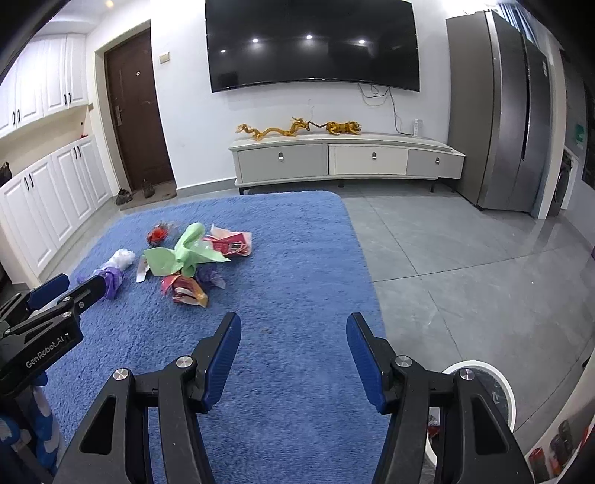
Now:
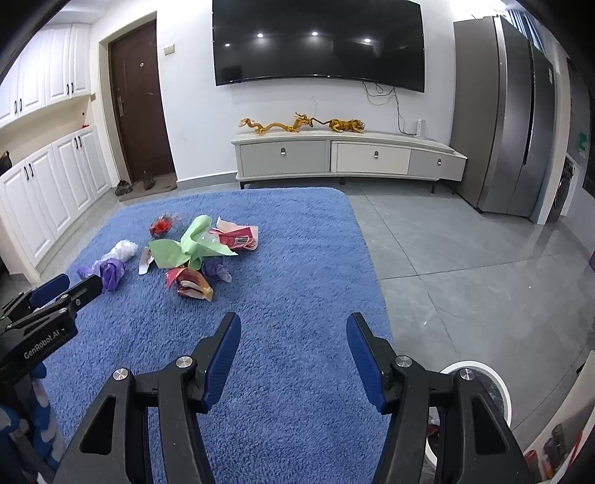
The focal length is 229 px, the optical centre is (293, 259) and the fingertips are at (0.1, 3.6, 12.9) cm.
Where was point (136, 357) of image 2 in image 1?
[133, 363]
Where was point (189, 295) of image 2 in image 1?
[184, 302]
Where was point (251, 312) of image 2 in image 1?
[244, 317]
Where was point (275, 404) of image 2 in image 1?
[266, 408]
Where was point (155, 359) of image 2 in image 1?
[151, 364]
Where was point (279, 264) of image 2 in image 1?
[272, 269]
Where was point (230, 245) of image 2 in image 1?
[223, 252]
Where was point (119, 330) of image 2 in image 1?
[118, 336]
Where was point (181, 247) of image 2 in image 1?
[175, 255]
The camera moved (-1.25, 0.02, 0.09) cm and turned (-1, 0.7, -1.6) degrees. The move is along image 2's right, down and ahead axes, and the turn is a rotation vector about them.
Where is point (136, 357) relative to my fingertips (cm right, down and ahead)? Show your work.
Same point in image 1: (133, 363)
Lens distortion: too large to triangulate
Depth by eye ~ 18.7 cm
Right of the camera ~ -17.0 cm
Down from the camera ~ 10.7 cm
From the fingertips = (right, down, depth) - fingertips = (-17.0, 10.7, 18.7) - (0.1, 3.6, 12.9) = (-17.1, 7.1, 5.8) cm
Between the fingers? no
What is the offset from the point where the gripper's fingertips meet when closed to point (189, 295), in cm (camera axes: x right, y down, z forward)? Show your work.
Same point in image 1: (184, 302)
Lens distortion: small
Without the rotation = (184, 302) rotated by (1, -0.7, 1.6) degrees = (180, 295)
Parallax in x = 180 - 189 = -9 px, too small to triangulate
Depth by eye ~ 24.0 cm
Right of the camera ~ -11.9 cm
Down from the camera ~ 4.2 cm
From the fingertips = (right, down, depth) - fingertips = (-11.9, 4.2, 24.0) - (0.1, 3.6, 12.9) = (-12.0, 0.6, 11.1) cm
Between the fingers? no
